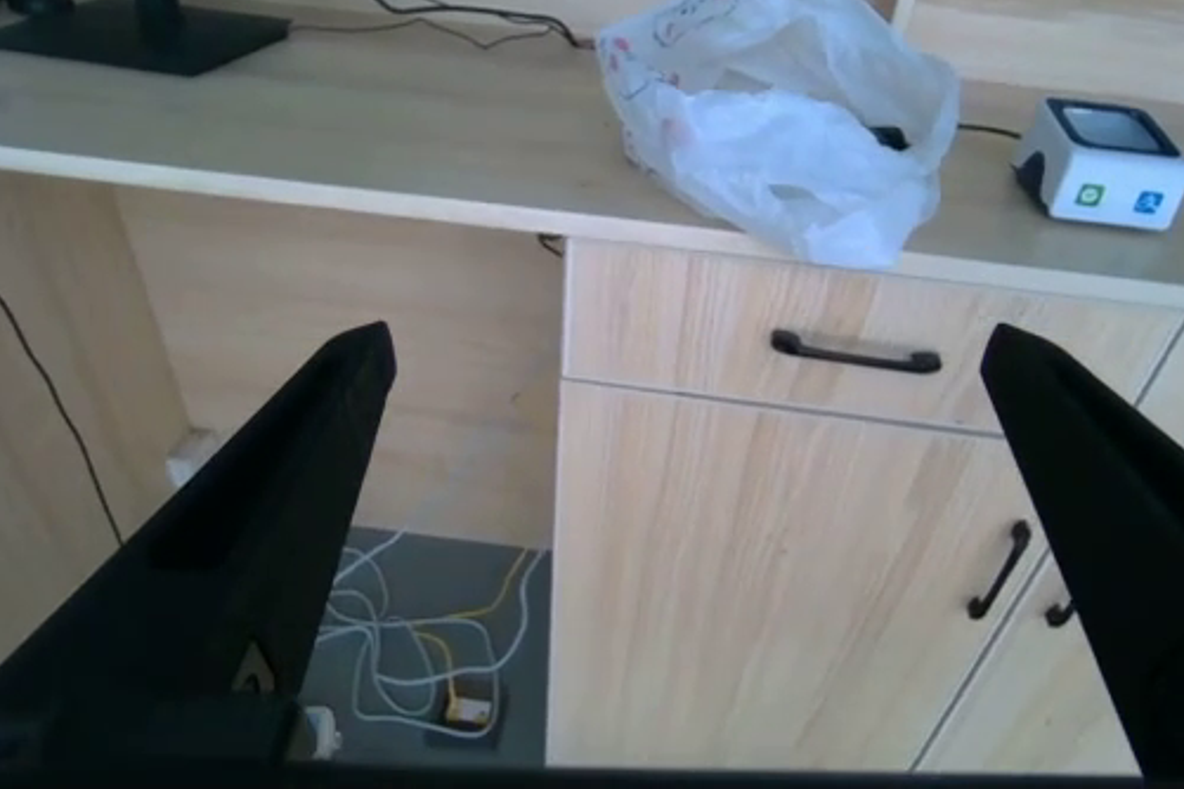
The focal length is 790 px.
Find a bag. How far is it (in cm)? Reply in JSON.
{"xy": [781, 102], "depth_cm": 47.5}
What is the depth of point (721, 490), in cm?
67.5
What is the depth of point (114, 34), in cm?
73.3
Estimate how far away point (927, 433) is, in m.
0.620
